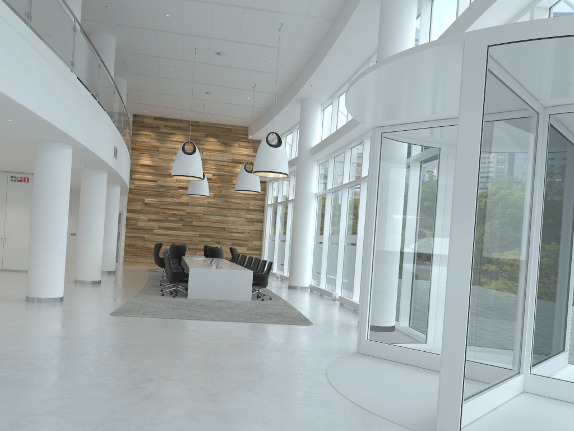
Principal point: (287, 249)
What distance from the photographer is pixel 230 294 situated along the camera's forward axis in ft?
38.6

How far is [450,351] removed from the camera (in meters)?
3.86

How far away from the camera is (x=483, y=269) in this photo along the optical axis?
3757 millimetres

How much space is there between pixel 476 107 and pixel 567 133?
0.66 m

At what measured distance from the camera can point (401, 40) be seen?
28.8 ft

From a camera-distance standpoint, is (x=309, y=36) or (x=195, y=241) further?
(x=195, y=241)

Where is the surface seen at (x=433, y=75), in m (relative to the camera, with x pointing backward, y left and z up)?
(-4.69, -1.38, 1.65)

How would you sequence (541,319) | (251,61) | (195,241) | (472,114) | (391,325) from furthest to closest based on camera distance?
(195,241)
(251,61)
(391,325)
(472,114)
(541,319)

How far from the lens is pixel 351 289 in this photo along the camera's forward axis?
42.8 feet

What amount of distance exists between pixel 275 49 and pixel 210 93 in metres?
5.12

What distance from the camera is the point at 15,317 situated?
25.6 ft

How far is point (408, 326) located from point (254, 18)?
8693 millimetres

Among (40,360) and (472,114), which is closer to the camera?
(472,114)

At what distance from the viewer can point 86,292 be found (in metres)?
11.6

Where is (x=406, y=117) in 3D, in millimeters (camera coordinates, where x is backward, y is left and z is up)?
(-6224, -1499, 1656)

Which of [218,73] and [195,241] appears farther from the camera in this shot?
[195,241]

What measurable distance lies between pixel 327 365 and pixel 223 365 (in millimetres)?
1264

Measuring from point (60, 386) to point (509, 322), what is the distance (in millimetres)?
3902

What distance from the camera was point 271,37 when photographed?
12.8 meters

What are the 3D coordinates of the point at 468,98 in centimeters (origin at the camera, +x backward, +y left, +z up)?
(-384, -140, 117)

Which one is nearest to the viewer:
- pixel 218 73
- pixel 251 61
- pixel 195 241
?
pixel 251 61

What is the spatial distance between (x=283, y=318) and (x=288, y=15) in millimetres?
6995

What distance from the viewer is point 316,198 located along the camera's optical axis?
55.6 feet
